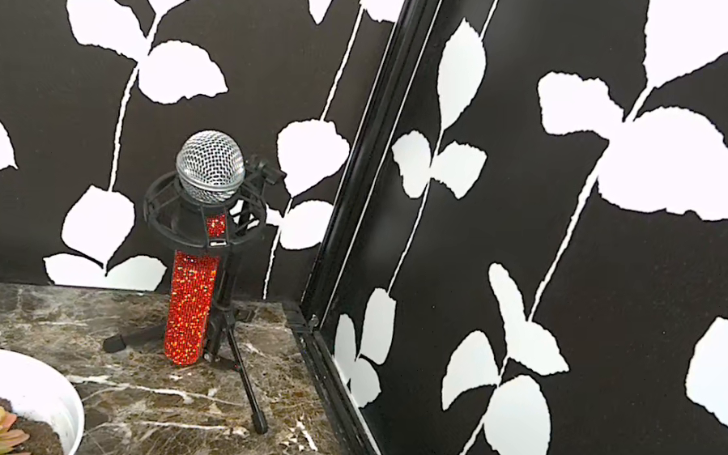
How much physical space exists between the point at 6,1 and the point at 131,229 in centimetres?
25.4

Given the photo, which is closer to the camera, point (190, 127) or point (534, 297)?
point (534, 297)

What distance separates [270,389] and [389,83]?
1.197ft

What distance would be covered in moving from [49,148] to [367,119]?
367 mm

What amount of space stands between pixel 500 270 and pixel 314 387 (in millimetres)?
257

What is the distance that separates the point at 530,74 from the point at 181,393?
0.446 meters

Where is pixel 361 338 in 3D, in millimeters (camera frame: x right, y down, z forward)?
(-5, 139, 713)

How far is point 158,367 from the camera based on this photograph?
56.1 centimetres

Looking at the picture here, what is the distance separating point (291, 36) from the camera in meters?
0.622

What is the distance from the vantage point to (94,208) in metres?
0.623

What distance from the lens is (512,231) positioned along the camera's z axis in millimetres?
512

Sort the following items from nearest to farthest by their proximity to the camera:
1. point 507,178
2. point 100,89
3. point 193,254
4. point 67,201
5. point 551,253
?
point 193,254 → point 551,253 → point 507,178 → point 100,89 → point 67,201

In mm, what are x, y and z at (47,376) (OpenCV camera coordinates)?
(-220, 97, 358)

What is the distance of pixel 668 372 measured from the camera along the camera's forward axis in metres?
0.376

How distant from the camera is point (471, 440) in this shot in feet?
1.707

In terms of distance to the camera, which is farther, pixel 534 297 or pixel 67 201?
pixel 67 201

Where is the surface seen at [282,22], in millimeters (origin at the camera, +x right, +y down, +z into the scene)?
(-92, -207, 612)

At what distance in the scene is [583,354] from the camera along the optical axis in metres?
0.432

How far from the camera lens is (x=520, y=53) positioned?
529 mm

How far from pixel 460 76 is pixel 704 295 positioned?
325 millimetres

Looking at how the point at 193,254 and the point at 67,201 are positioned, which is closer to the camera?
the point at 193,254

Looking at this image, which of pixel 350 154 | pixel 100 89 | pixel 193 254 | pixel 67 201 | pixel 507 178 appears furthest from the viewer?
pixel 350 154

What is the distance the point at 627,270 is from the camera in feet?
1.348
